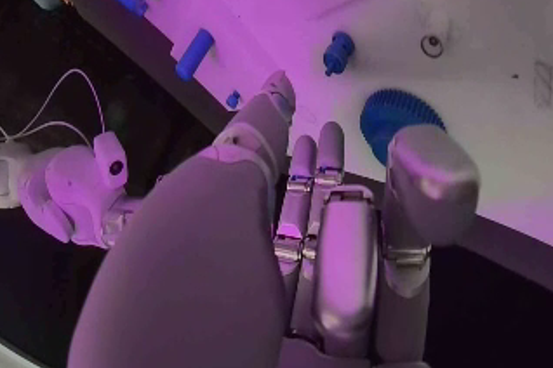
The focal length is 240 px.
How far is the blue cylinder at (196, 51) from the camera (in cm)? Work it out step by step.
True span: about 3.8 cm
Edges: (180, 77), (208, 33)
Span in pixels = sqrt((208 - 180)^2 + (77 - 33)^2) = 52 px
Distance = focal length * true span / span in pixels = 240 * 3.8 / 52 = 17.5 cm
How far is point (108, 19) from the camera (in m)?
0.367
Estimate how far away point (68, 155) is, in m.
0.271
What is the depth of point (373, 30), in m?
0.096
